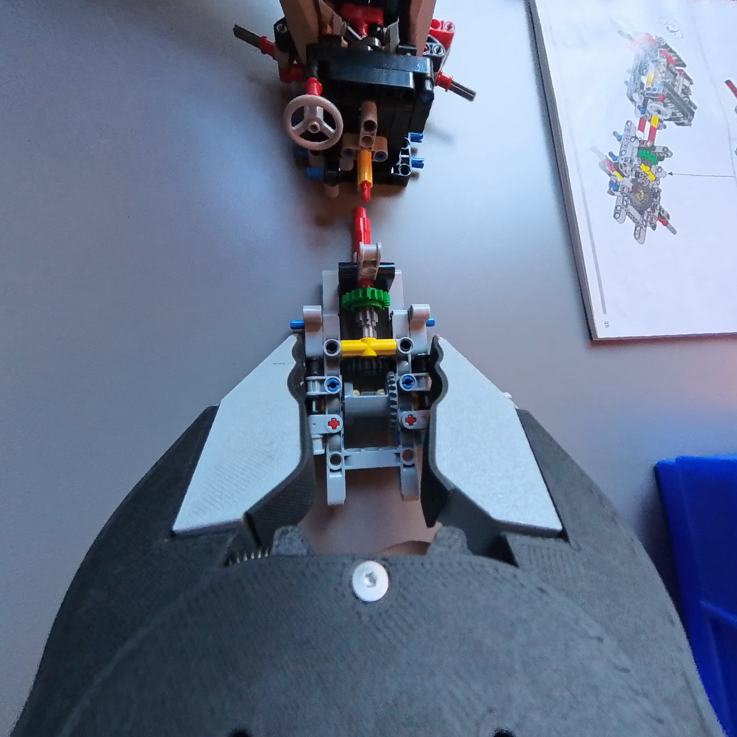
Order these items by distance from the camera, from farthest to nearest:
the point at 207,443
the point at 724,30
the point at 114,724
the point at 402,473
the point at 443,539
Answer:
the point at 724,30
the point at 402,473
the point at 207,443
the point at 443,539
the point at 114,724

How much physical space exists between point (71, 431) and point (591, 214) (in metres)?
0.295

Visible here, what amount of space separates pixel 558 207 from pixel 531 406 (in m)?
0.124

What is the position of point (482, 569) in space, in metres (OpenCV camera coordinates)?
(0.019, 0.033, 0.051)

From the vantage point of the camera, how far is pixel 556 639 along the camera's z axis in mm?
44

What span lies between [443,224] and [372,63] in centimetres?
7.7

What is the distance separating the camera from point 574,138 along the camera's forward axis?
0.632 ft

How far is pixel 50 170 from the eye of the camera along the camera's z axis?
152 millimetres

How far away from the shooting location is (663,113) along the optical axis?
206 millimetres

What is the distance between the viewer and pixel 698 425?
6.98 inches

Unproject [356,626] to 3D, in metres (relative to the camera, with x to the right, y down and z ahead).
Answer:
(-0.002, 0.037, 0.045)

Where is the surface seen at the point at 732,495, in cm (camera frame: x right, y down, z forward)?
(14.5, 5.1, 12.3)

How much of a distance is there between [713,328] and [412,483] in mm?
210

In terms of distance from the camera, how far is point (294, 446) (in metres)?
0.079

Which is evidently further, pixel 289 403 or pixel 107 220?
pixel 107 220

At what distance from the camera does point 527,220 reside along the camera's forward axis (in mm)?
184

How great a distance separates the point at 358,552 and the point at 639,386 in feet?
0.588

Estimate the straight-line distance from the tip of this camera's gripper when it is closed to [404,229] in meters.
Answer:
0.070

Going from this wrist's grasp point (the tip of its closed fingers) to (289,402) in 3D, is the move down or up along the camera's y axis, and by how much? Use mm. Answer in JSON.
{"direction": "down", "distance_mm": 24}

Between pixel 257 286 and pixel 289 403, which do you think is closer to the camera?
pixel 289 403

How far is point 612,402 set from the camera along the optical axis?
0.173 meters

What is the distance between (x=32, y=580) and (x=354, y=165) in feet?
0.761

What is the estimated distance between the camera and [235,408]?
9.1 cm

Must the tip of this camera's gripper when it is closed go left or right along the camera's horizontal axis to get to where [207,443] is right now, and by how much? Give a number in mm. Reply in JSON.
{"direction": "left", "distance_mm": 41}

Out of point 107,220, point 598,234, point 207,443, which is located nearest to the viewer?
point 207,443

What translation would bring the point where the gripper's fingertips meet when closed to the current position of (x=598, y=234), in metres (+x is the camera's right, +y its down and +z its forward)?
(0.137, -0.066, 0.031)
